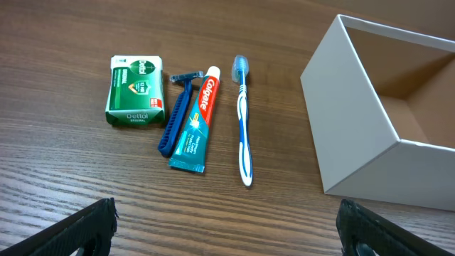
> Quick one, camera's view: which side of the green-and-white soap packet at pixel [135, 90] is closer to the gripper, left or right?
right
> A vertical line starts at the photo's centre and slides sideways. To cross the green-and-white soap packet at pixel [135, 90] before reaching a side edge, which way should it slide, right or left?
left
